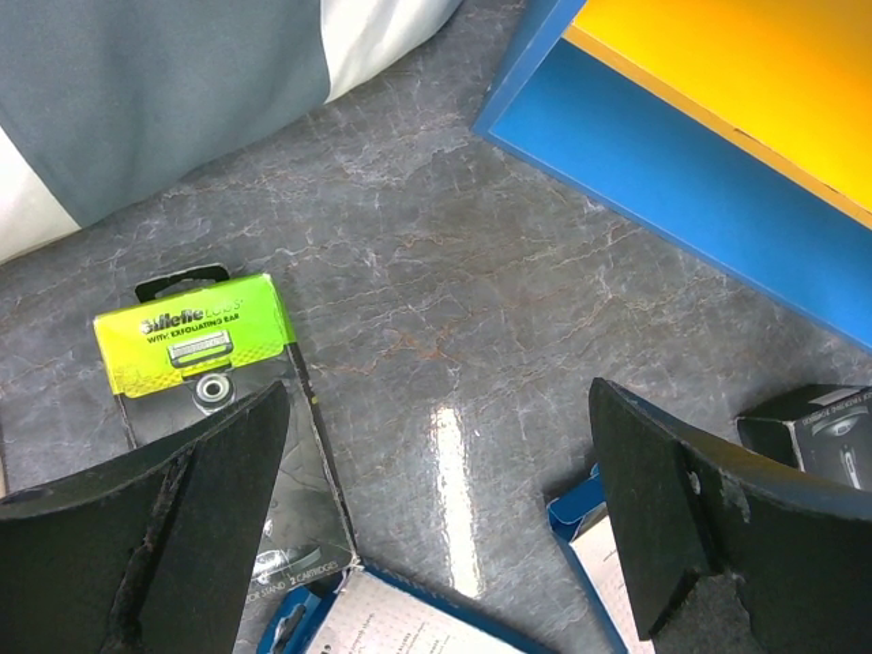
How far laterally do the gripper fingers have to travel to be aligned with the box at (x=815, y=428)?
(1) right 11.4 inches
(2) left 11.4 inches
(1) right 11.4 inches
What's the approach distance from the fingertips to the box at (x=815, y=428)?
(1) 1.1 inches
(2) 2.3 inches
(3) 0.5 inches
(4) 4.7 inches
(4) 4.7 inches
